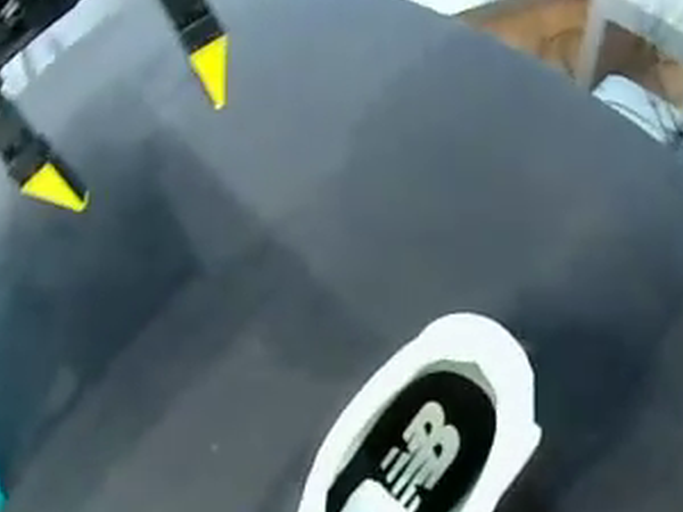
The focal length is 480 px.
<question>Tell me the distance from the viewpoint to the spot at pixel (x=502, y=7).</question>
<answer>1.64 m</answer>
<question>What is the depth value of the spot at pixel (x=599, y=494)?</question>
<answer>0.23 m</answer>
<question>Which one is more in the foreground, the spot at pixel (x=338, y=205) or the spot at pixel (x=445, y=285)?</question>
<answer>The spot at pixel (x=445, y=285)</answer>
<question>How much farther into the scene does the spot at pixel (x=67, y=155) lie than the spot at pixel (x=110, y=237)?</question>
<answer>0.10 m</answer>
